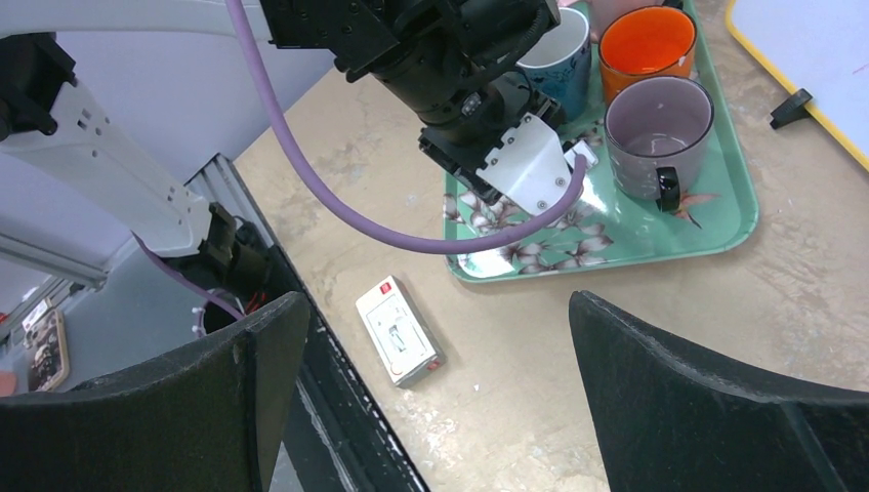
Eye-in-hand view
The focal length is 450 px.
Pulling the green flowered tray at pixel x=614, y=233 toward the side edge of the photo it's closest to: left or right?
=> Right
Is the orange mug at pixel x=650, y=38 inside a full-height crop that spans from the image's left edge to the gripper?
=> No
